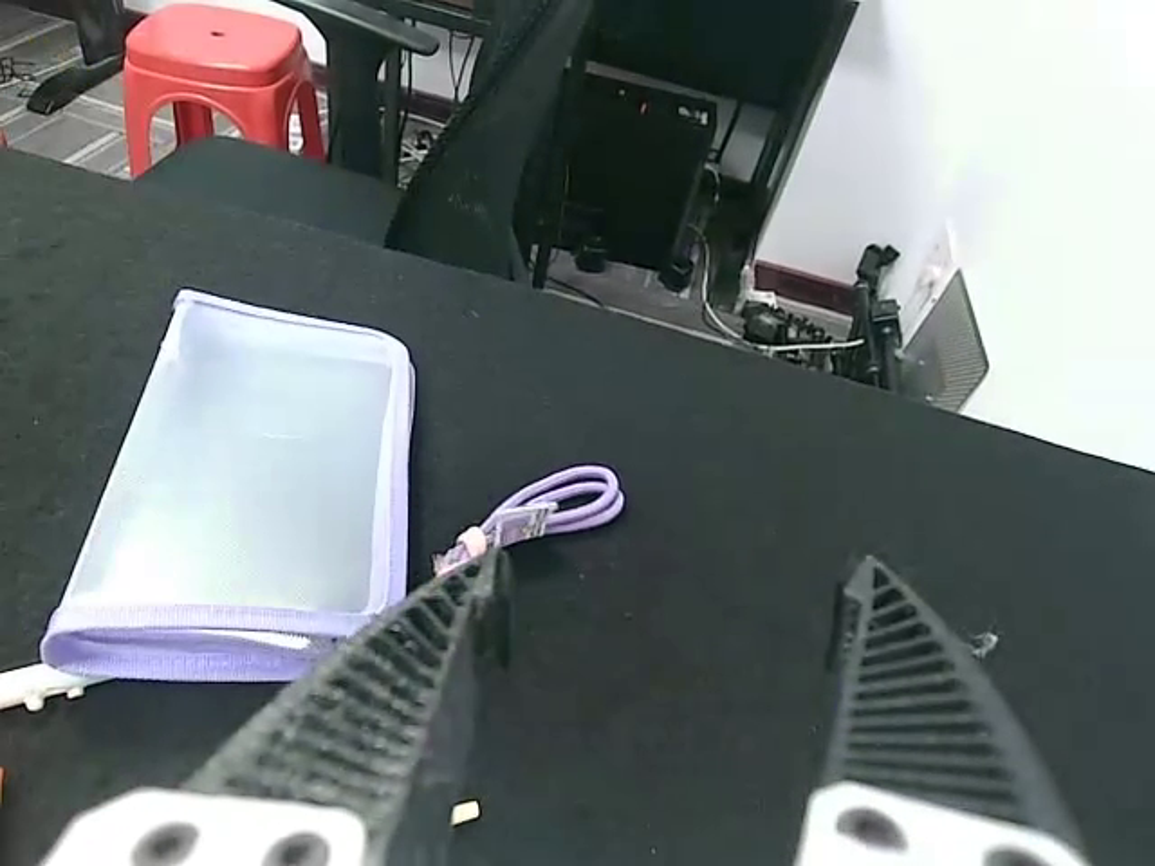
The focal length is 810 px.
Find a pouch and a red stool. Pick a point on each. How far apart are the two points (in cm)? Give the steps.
Pouch: pixel (251, 489), depth ≈ 37.8 cm
Red stool: pixel (226, 62), depth ≈ 164.3 cm
Difference across the image ≈ 92.5 cm
Depth difference = 164.3 - 37.8 = 126.5 cm
Straight-line distance = sqrt(difference across the image^2 + depth difference^2) = sqrt(92.5^2 + 126.5^2) = 156.7 cm
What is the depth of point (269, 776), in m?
0.083
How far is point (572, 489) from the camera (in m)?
0.405
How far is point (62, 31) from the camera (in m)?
2.330
